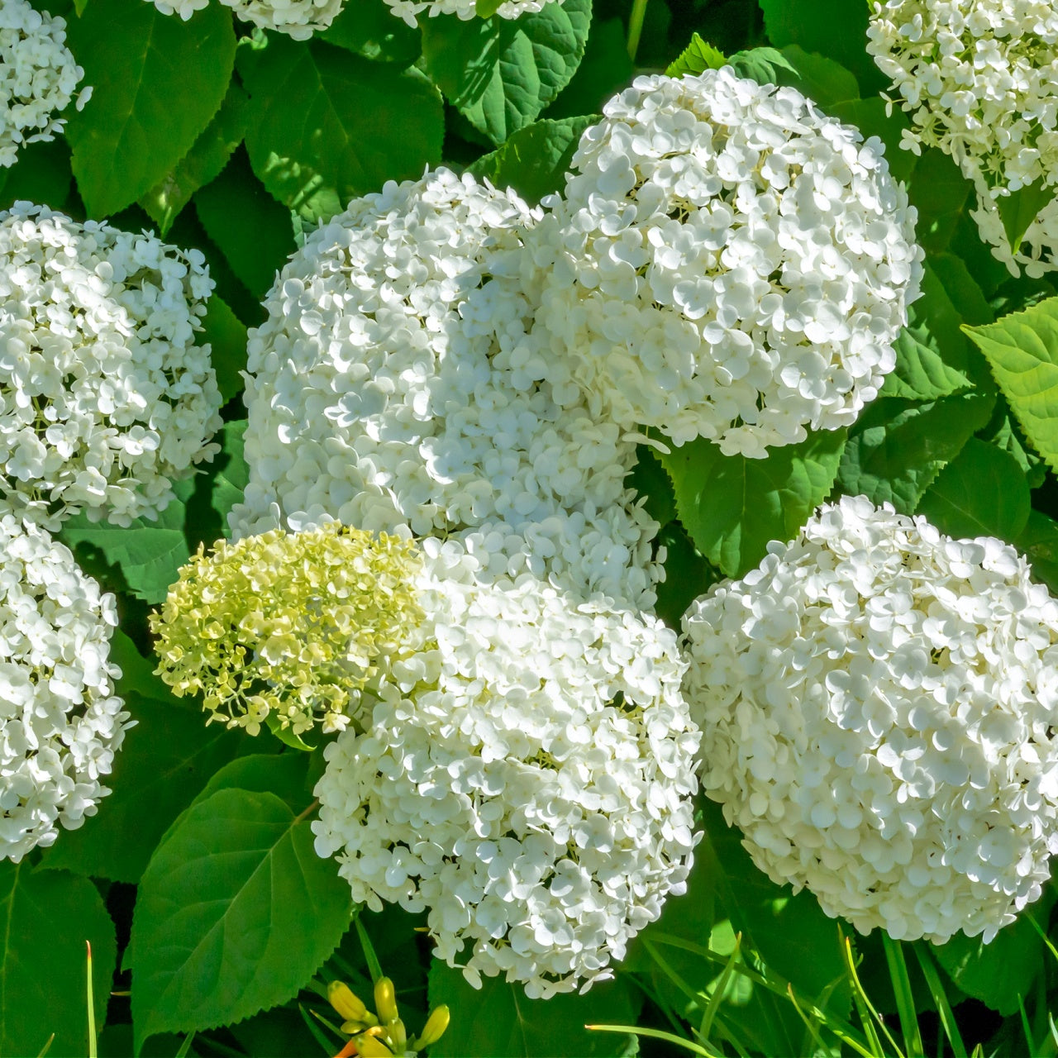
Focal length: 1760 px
Less than 10 in from the camera: is that where the pale green hydrangea bloom located at (287, 624) is?
Answer:
No.
Can you tell how far the shaded leaf located at (750, 495) is from the camera? Answer in inches. Number only.
Answer:
35.0
Find the depth of the green leaf located at (231, 914). Answer in inches. Number only.
Answer:
33.2
Give the depth of the point at (674, 236) relative to the camera. Answer in inches. Number only.
Answer:
32.3
Tell me the distance from the viewpoint to the point at (751, 344). Answer in inches. Number only.
Answer:
32.2
Determine the distance from the green leaf located at (231, 914) to the shaded leaf located at (750, 495). Answer in inches. Number only.
Answer:
12.9
Say the depth of the point at (903, 653). Answer in inches. Number only.
Answer:
32.0
